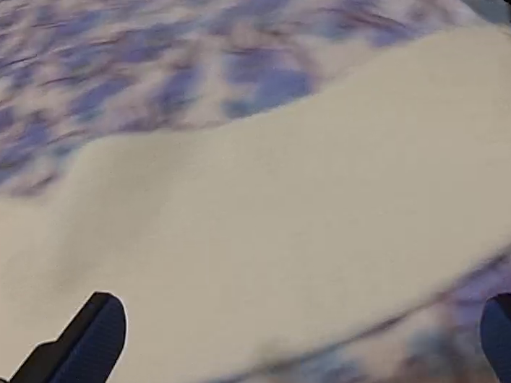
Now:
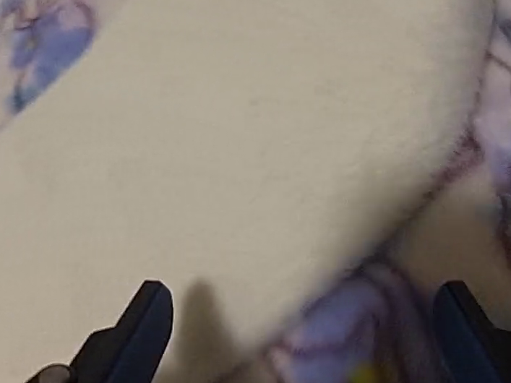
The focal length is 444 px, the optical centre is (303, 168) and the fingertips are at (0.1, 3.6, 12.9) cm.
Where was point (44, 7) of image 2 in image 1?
[258, 43]
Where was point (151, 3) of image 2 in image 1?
[375, 79]
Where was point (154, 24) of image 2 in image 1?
[377, 94]
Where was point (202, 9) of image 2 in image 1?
[414, 96]
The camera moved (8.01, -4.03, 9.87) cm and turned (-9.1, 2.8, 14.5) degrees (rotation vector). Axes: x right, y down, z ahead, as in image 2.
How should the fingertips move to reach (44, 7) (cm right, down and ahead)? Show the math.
Same point in image 1: (258, 43)
Lens distortion: too large to triangulate
Estimated depth ≈ 23.7 cm
Right of the camera ≈ -16.7 cm
Down from the camera ≈ -10.4 cm
Offset = (right, down, depth) - fingertips = (-16.7, -10.4, 23.7) - (0.1, 3.6, 12.9) = (-16.8, -14.0, 10.8) cm
Between the fingers? no
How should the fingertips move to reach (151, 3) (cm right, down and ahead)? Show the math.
Same point in image 1: (375, 79)
Lens distortion: too large to triangulate
Estimated depth ≈ 18.3 cm
Right of the camera ≈ -6.9 cm
Down from the camera ≈ -7.4 cm
Offset = (right, down, depth) - fingertips = (-6.9, -7.4, 18.3) - (0.1, 3.6, 12.9) = (-7.0, -11.0, 5.4) cm
Between the fingers? no
